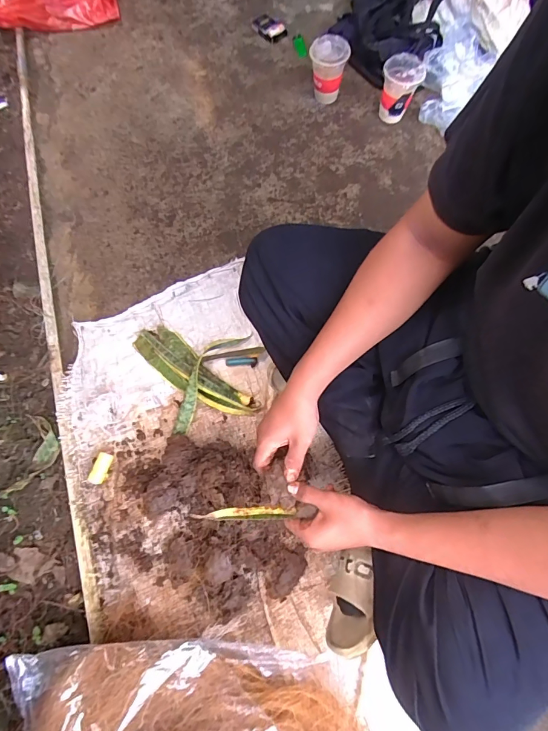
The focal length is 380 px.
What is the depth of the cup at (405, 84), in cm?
90.2
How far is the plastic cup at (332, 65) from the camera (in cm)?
92.7
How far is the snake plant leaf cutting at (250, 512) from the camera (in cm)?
49.2
